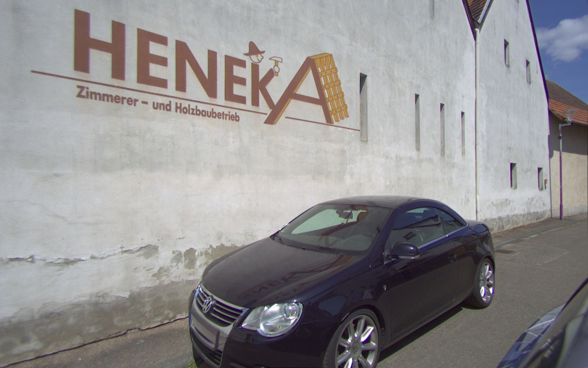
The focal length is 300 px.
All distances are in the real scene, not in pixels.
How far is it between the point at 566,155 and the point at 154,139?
19740 mm

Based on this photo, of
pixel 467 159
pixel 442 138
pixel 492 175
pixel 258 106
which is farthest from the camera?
pixel 492 175

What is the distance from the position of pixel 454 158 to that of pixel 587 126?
15.5 metres

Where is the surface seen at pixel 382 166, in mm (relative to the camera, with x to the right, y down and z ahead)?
(1833, -272, 6043)

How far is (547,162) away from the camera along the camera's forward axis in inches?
553

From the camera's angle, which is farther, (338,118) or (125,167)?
(338,118)

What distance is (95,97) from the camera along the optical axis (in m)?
3.05

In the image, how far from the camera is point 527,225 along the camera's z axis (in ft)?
37.4

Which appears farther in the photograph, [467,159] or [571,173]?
[571,173]

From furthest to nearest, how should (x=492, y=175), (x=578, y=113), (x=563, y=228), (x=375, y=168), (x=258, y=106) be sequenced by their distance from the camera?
(x=578, y=113) > (x=563, y=228) > (x=492, y=175) > (x=375, y=168) > (x=258, y=106)

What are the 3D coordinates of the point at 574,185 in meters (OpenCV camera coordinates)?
(14.83, 0.24, 15.86)

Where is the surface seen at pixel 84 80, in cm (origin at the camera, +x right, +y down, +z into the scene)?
(-203, -94, 299)

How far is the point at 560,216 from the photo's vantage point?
14857mm

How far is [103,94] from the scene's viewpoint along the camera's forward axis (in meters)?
3.08

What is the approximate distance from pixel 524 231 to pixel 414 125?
674 centimetres

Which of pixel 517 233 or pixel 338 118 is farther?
pixel 517 233

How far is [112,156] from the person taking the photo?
3153mm

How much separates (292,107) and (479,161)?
23.0ft

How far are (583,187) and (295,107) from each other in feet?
64.8

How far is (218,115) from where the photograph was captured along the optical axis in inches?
153

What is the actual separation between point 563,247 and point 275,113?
8.01 metres

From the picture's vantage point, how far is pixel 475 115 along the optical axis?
29.2 ft

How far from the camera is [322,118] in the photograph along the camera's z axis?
5061 mm
